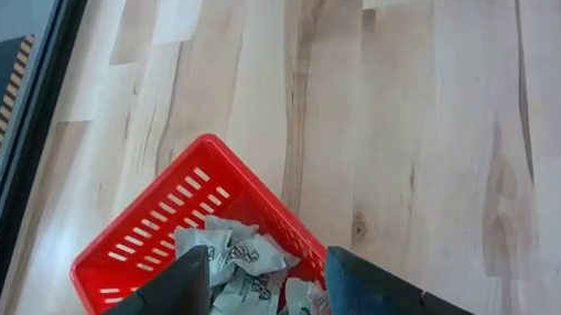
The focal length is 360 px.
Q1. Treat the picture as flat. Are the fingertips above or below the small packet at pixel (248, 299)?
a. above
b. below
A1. a

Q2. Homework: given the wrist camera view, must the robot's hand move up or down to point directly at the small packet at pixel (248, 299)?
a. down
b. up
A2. a

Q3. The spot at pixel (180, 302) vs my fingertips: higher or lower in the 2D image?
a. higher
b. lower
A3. b

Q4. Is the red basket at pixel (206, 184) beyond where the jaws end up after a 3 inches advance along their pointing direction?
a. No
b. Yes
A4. b

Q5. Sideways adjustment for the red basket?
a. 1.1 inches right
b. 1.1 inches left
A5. b

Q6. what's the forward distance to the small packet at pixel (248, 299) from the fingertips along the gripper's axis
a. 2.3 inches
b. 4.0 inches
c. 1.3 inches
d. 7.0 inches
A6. a

